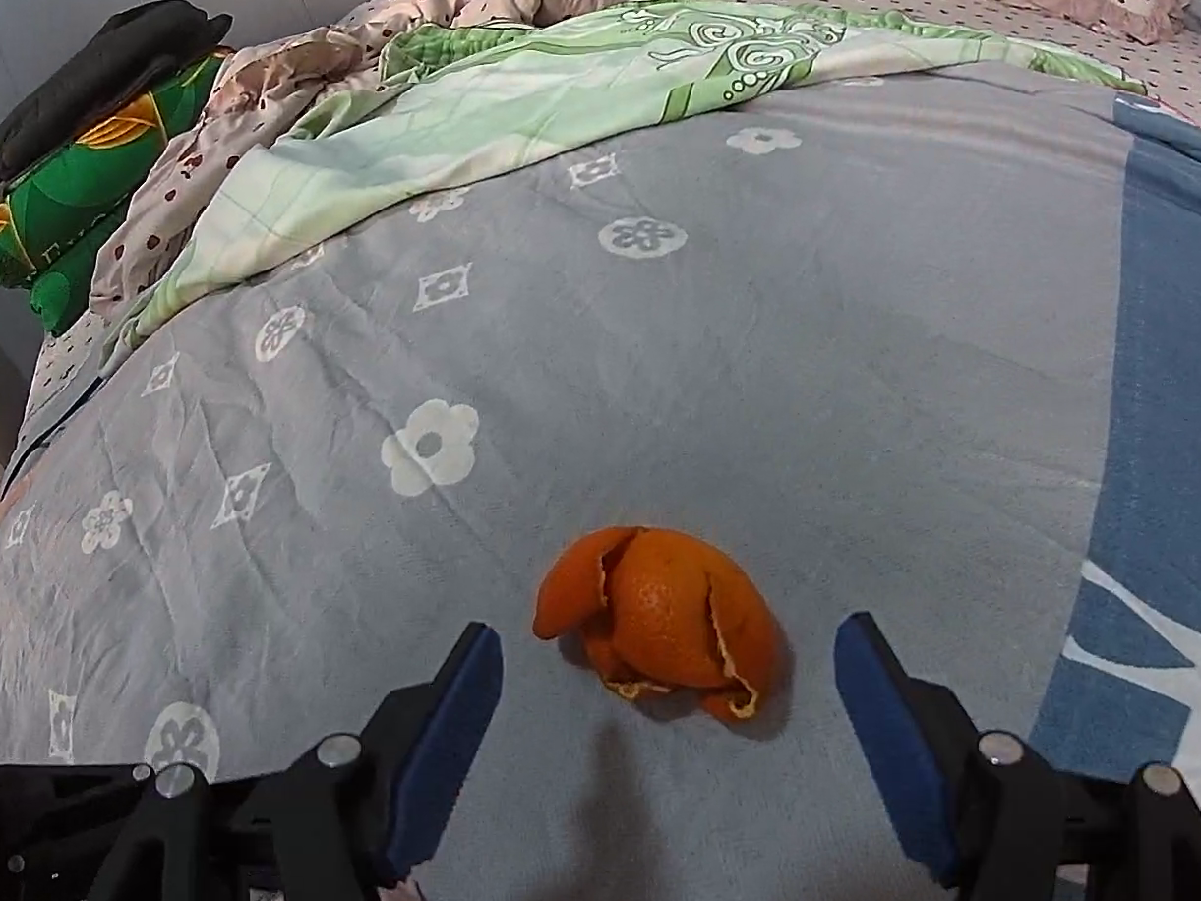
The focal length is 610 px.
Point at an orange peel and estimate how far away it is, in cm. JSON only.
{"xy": [661, 625], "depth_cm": 13.6}
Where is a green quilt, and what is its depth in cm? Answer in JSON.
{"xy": [568, 74], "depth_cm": 46.6}
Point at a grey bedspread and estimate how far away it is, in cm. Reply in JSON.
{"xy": [764, 359], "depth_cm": 21.6}
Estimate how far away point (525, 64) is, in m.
0.50
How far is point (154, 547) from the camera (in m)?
0.23
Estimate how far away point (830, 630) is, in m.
0.15
